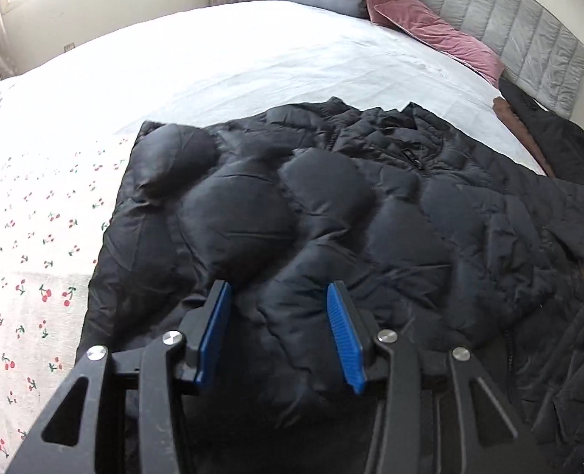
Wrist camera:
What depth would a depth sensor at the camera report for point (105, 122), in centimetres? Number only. 25.9
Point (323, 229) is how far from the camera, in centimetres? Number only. 15.1
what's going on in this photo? a gripper with two blue-tipped fingers is held over a dark puffy, quilted piece of fabric lying on a pale sheet, with some pink and grey fabric in the background.
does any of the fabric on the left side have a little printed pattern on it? yes, small reddish flowers
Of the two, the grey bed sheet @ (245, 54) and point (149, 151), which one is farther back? grey bed sheet @ (245, 54)
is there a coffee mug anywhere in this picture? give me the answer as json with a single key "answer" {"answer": "no"}
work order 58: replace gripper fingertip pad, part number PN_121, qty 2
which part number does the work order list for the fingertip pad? the work order lists part number PN_121.
